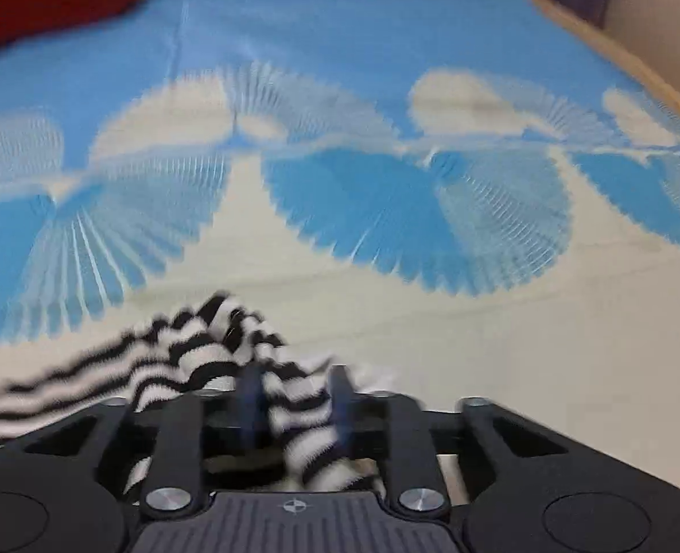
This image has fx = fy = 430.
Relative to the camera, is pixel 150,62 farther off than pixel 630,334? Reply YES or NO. YES
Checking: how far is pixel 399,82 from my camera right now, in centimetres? around 43.0 cm
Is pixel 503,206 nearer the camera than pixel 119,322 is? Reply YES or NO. NO
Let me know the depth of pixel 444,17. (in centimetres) around 61.2 cm
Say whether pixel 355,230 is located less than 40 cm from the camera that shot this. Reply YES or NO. YES
